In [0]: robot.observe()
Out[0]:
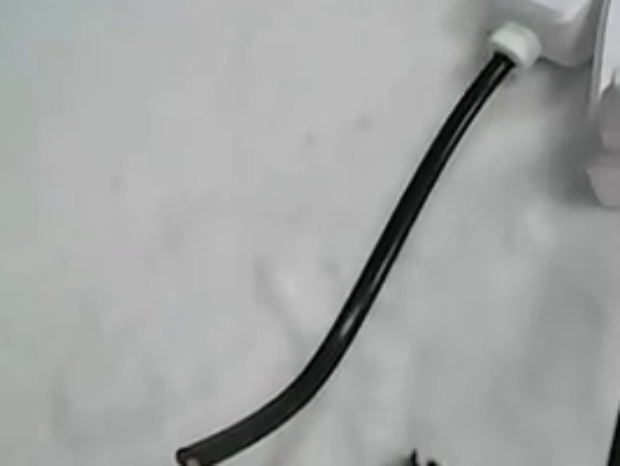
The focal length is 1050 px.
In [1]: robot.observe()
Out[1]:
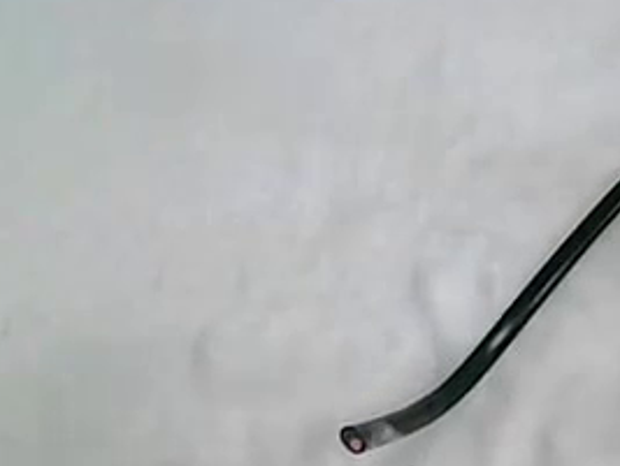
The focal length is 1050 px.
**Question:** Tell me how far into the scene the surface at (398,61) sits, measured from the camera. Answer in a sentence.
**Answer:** Its depth is about 10.0 inches.

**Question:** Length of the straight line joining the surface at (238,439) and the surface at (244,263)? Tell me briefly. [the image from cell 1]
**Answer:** Around 1.6 inches, point to point.

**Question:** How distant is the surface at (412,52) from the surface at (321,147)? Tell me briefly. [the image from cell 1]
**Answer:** Approximately 1.3 inches.

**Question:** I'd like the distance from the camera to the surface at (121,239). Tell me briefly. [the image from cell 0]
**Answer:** Close to 9.3 inches.

